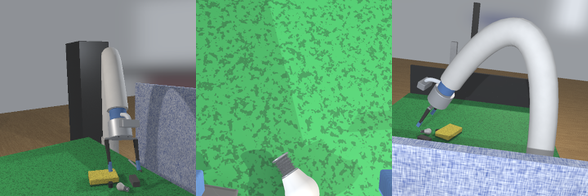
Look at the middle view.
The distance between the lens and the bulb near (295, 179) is 17.3 cm.
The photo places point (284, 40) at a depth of 23.1 cm.
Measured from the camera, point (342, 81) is 22.5 cm away.
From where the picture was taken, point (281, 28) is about 23.4 cm away.
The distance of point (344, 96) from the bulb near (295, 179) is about 8.5 cm.
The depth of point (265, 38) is 22.9 cm.
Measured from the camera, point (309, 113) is 21.2 cm away.
